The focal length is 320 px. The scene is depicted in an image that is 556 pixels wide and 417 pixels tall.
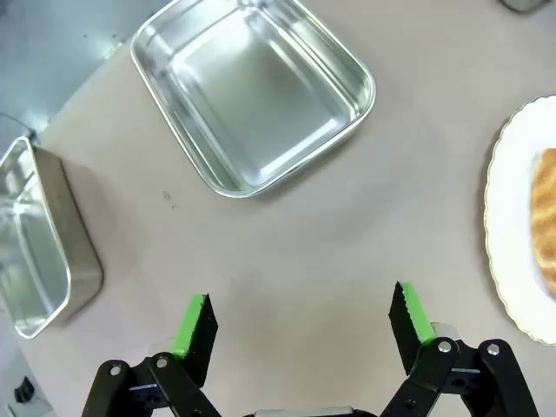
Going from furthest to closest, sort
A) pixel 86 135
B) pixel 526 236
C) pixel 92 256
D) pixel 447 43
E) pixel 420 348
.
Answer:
pixel 86 135 → pixel 92 256 → pixel 447 43 → pixel 526 236 → pixel 420 348

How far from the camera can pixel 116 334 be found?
0.263 meters

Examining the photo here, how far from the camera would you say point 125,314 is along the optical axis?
0.262m

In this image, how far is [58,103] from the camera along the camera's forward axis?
5.176 feet

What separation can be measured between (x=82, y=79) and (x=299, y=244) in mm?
1936

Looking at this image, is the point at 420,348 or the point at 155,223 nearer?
the point at 420,348

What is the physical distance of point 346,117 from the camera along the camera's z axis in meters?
0.237

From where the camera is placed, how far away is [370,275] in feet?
0.746

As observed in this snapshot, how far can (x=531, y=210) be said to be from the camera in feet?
0.642

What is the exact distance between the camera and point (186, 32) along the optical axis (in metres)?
0.246

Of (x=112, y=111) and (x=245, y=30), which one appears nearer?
(x=245, y=30)

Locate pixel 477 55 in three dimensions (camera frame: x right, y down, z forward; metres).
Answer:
(0.182, -0.145, 0.222)

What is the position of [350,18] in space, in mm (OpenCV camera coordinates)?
(66, -178, 246)

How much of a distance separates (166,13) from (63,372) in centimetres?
39.3

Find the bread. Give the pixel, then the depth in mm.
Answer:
(546,217), 181 mm

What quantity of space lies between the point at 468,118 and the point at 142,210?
0.293 metres

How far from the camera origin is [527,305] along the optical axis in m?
0.188

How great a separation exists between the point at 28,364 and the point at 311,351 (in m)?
0.375
